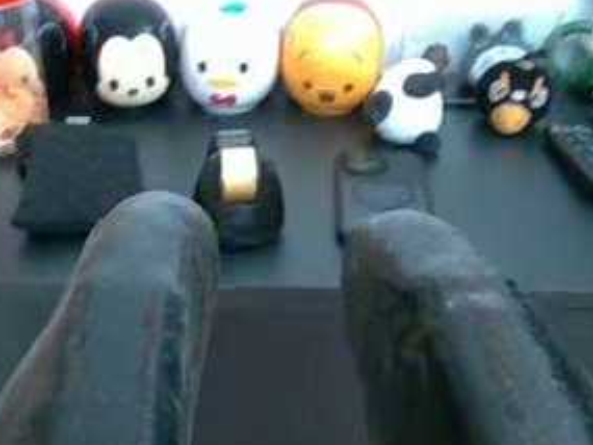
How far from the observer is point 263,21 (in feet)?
2.663

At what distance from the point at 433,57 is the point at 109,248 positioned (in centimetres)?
82.4

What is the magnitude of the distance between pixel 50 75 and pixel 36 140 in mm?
129

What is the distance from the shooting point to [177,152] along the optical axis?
0.746 meters

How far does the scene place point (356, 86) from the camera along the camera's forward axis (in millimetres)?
812

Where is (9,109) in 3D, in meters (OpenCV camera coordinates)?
(-0.253, -0.099, 0.722)

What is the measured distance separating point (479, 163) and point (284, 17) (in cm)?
27.5

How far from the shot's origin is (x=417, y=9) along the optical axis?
0.895m

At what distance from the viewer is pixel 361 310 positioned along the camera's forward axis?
0.292 feet

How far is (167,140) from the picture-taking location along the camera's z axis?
77.0cm

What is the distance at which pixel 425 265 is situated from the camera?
7.8cm

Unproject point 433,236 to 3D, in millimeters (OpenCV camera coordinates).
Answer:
(13, 1, 84)

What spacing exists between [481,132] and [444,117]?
1.83 inches

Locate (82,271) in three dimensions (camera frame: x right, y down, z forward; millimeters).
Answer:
(-20, 4, 75)

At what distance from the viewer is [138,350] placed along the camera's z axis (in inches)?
2.49

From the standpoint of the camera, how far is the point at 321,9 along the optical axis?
81.9 centimetres

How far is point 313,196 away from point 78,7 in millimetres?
370
